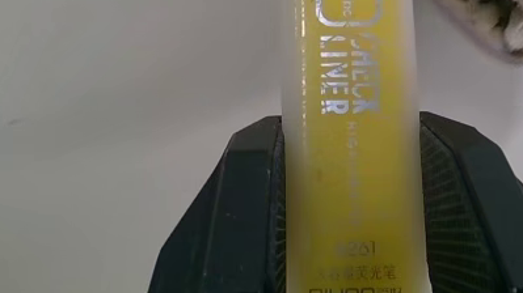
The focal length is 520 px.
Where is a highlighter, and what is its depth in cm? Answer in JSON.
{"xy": [345, 59], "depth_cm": 8.8}
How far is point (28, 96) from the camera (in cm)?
15.1
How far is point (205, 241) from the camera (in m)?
0.064
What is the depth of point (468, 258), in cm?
6.5
